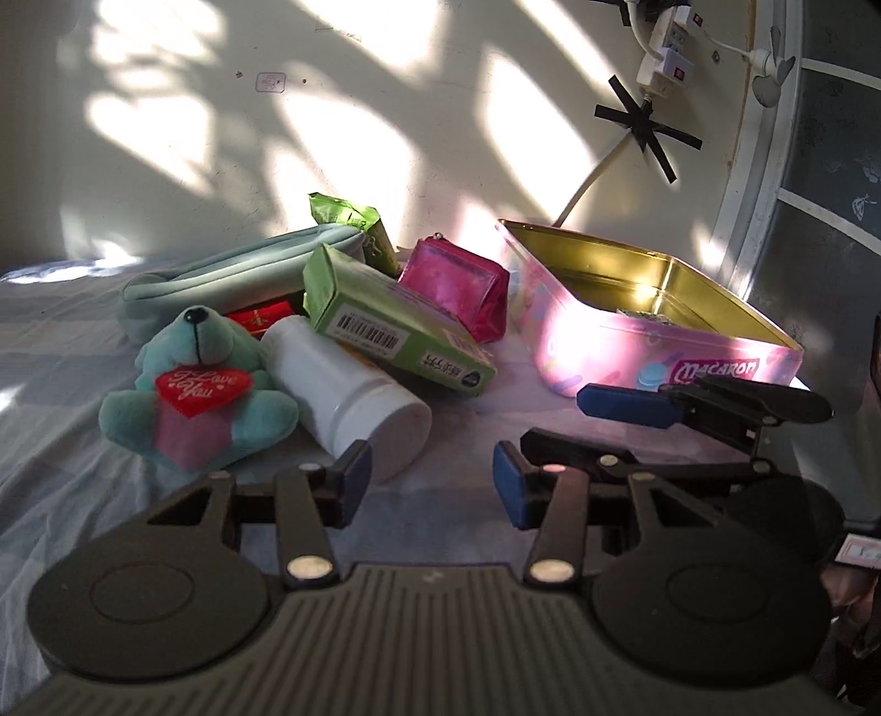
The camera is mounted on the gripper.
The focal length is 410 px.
the white bottle grip opening: 4.8cm
point-to-point distance the green carton seen at (386, 320)–the macaron tin seen at (650, 353): 19.8cm
the white bottle depth from viewpoint: 19.4cm
